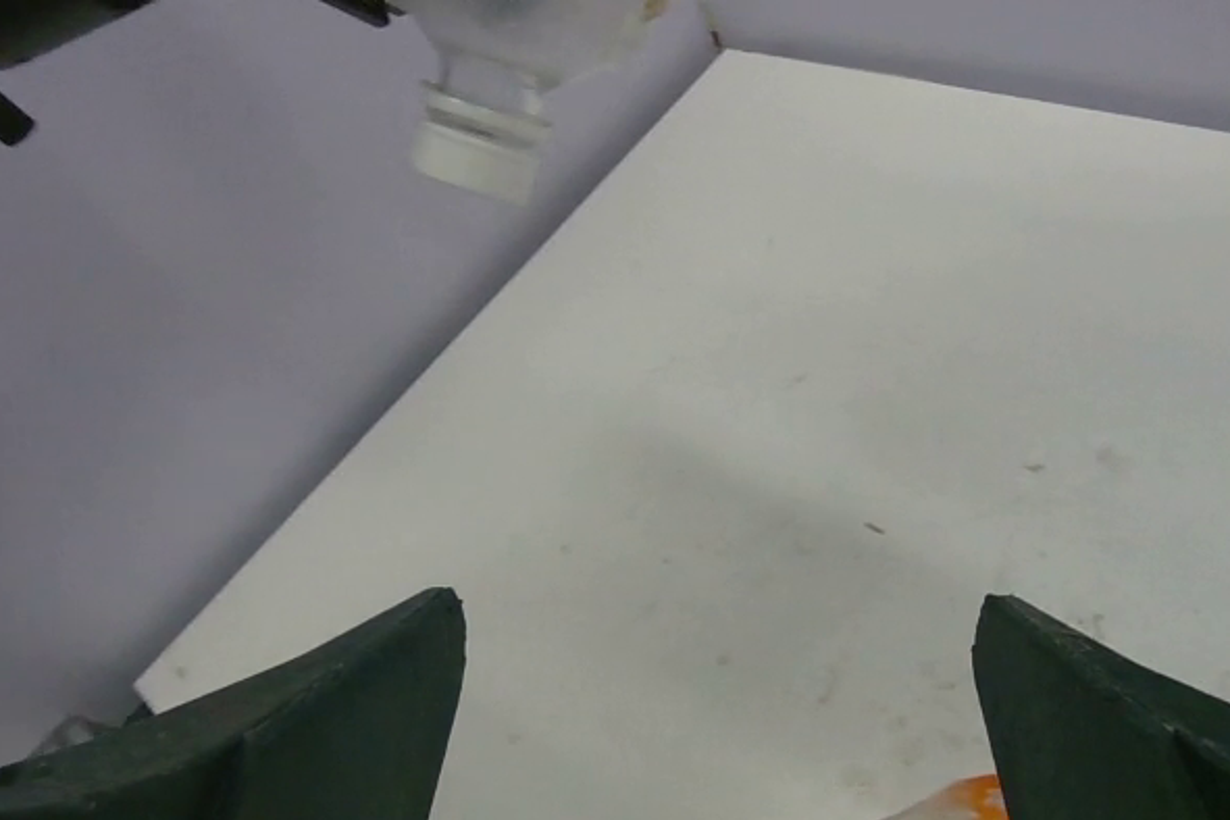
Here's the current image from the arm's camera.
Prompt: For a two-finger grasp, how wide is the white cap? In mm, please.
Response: Maybe 19 mm.

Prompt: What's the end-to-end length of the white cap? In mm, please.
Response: 29 mm.

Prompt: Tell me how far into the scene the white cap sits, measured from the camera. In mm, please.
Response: 217 mm.

